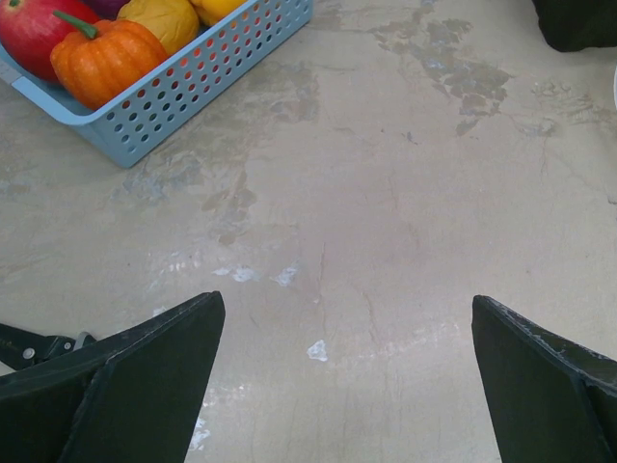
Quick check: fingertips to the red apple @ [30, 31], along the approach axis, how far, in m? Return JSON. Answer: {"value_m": 0.263}
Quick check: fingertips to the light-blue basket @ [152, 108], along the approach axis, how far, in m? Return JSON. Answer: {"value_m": 0.231}
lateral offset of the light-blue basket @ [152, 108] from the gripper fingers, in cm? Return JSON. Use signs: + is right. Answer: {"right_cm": -17.4}
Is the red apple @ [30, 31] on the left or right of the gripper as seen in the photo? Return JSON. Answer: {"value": "left"}
